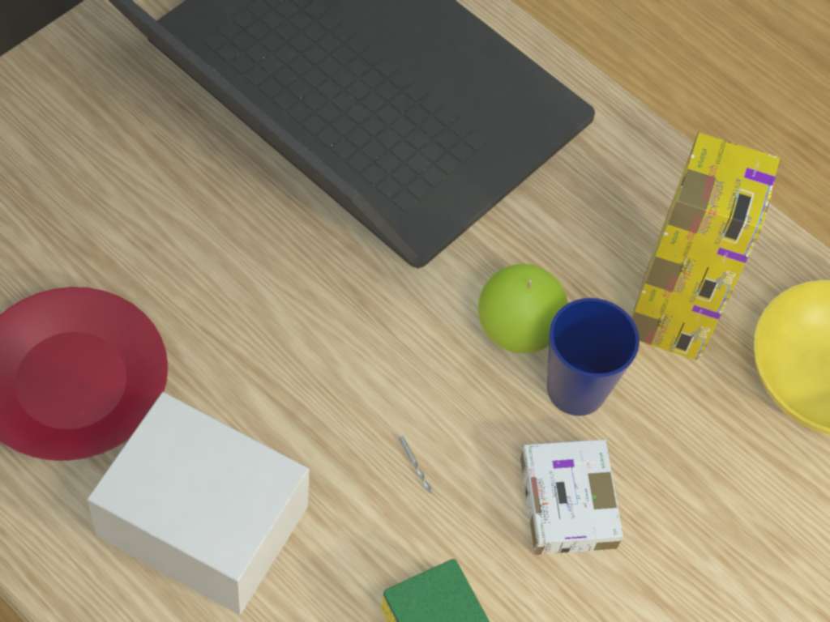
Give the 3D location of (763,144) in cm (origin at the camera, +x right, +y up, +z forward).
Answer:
(49.3, 23.5, 228.4)

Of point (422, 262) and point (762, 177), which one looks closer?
point (762, 177)

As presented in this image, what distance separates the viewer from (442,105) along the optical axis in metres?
1.490

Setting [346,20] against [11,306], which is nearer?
[11,306]

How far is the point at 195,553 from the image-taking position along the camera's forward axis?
3.907 ft

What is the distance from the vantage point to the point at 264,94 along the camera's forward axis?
4.863 ft

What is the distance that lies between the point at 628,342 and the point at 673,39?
3.816ft

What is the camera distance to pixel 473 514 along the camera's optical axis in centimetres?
130.3

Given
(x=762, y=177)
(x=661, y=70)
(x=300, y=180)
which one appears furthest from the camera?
(x=661, y=70)

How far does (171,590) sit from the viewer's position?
4.113ft

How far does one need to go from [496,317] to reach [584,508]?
0.173 metres

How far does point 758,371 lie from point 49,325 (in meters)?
0.593

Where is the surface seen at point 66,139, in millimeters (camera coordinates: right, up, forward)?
(-314, 154, 1457)

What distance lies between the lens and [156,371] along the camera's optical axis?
132.9cm

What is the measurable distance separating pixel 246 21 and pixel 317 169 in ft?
1.205

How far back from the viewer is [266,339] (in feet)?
4.492

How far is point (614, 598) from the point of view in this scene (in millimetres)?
1276
